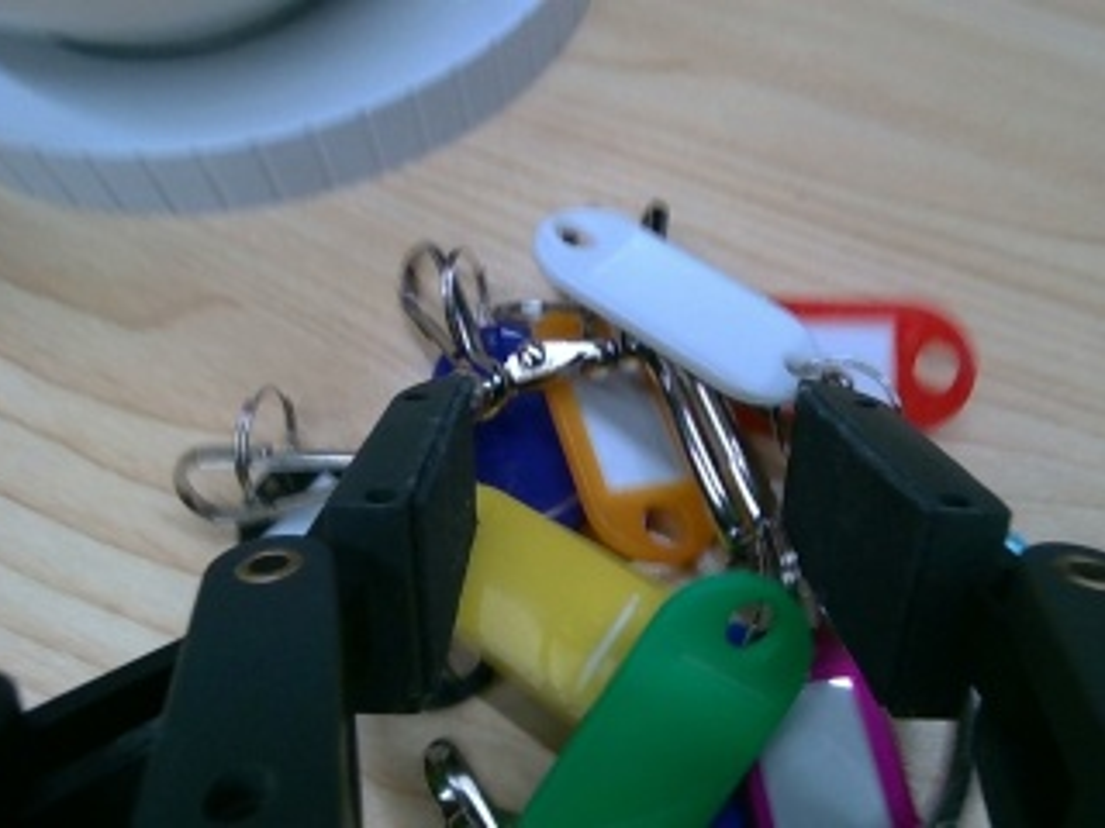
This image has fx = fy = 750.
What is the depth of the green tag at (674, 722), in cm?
9.0
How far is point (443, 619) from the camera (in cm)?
7.8
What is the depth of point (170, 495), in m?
0.120
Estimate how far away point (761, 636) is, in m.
0.089
